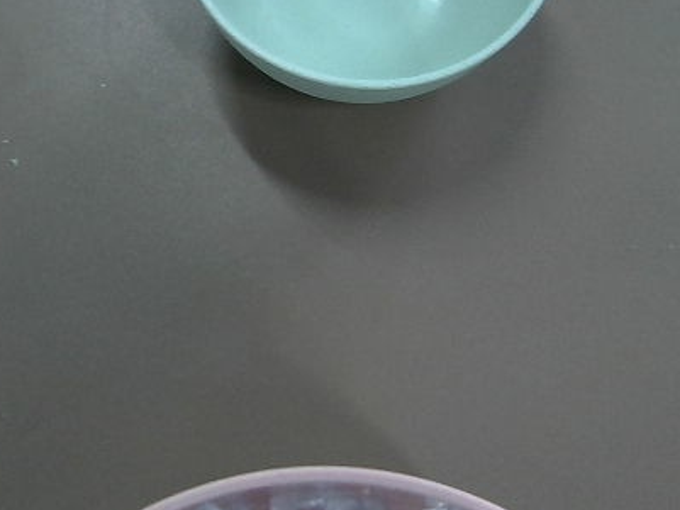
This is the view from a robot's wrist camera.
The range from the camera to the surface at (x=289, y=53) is 12 in.
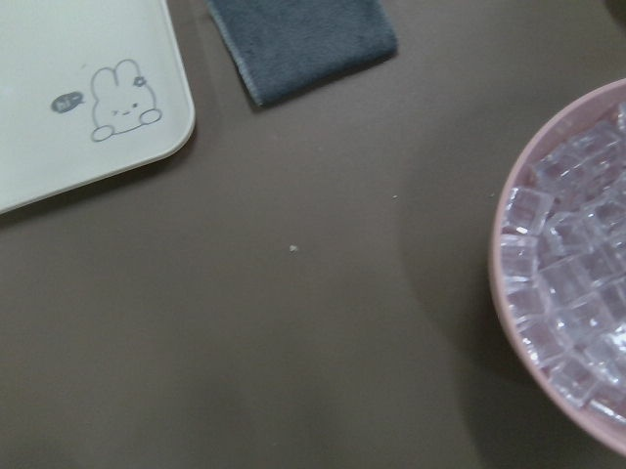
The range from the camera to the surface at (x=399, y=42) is 14 in.
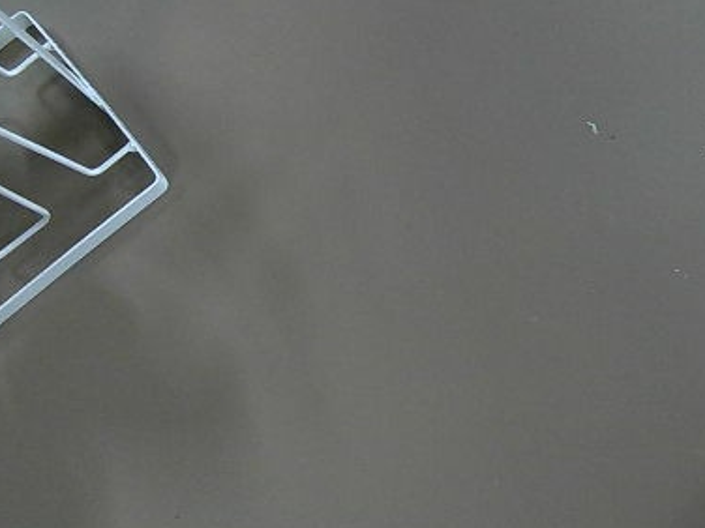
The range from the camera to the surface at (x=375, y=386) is 17 in.
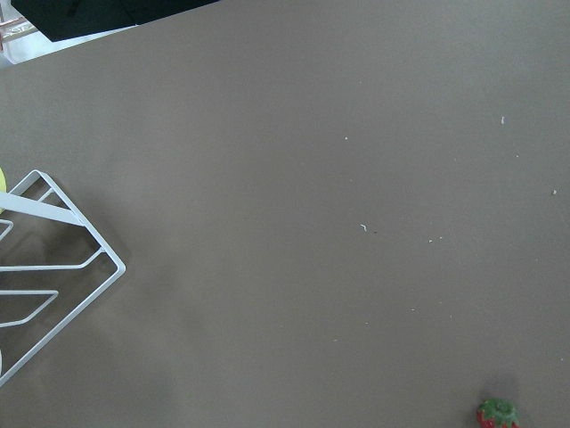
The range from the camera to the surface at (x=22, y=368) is 15 in.
